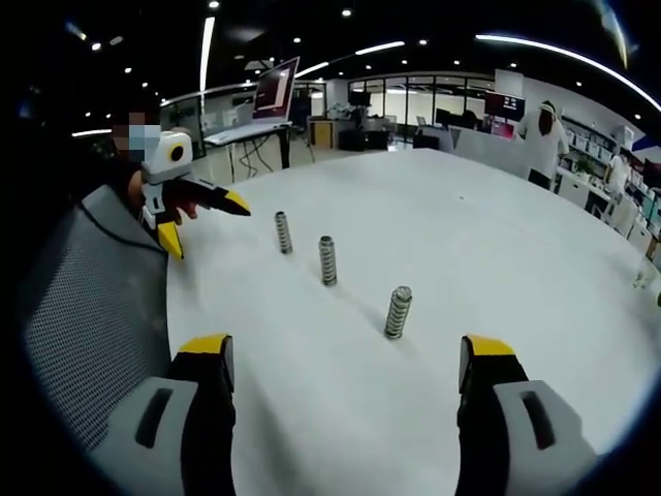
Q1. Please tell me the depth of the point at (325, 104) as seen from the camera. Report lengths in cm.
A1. 526.6

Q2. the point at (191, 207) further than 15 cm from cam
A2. yes

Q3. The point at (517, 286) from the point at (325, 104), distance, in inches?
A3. 255.4

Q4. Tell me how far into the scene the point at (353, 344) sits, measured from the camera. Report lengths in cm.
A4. 18.1

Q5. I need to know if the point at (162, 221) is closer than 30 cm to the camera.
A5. yes

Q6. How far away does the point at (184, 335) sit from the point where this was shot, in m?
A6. 0.182

